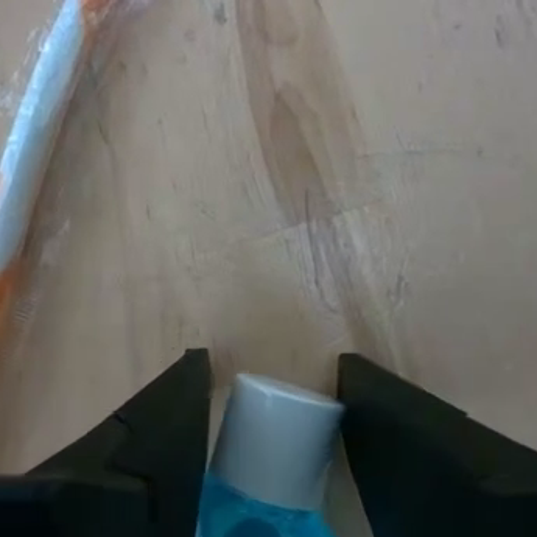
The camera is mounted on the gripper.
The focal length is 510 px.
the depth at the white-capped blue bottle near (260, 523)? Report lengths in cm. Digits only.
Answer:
9.4
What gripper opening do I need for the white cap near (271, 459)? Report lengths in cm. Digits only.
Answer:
2.1
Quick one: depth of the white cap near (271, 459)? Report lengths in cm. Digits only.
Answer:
9.2
